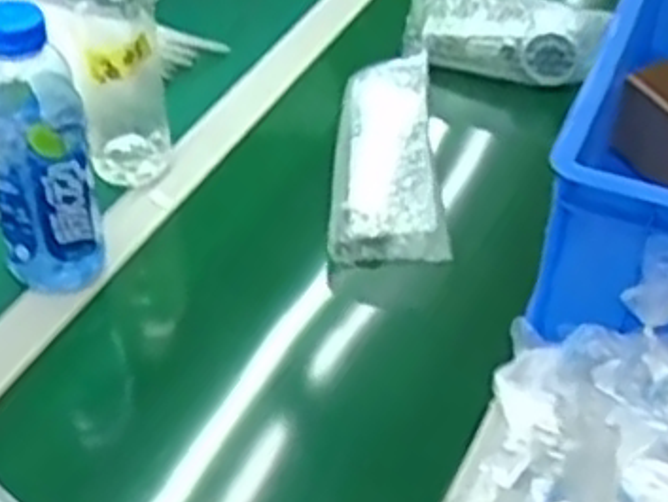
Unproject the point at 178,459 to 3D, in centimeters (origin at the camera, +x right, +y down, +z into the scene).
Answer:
(-16.0, 21.4, 111.7)

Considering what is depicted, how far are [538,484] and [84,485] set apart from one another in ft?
1.82

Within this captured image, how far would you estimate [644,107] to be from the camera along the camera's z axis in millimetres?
909

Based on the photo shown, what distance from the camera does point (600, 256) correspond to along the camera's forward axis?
28.42 inches

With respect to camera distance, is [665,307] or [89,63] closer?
[665,307]

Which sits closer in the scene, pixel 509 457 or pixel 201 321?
pixel 509 457

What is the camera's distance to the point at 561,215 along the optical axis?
71.1cm

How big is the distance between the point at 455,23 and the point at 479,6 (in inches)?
1.09

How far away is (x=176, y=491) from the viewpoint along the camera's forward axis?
1.08 meters

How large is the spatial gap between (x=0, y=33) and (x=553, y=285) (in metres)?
0.40

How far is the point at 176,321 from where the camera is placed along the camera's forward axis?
1049 mm

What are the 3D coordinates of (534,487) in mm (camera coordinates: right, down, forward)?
(116, 137, 619)

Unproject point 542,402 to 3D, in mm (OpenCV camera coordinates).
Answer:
(141, 102, 725)

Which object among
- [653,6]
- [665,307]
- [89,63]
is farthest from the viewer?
[653,6]

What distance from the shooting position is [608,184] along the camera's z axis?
67.5cm

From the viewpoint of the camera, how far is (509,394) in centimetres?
74.6

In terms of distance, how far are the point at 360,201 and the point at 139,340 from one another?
292 millimetres

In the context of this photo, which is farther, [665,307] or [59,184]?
[59,184]

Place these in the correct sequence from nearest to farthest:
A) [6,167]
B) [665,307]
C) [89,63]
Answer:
[665,307] → [6,167] → [89,63]

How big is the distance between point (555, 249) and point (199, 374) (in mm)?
466

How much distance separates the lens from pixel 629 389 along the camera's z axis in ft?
2.25

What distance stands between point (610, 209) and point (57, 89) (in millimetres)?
378

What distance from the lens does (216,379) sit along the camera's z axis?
1092 mm
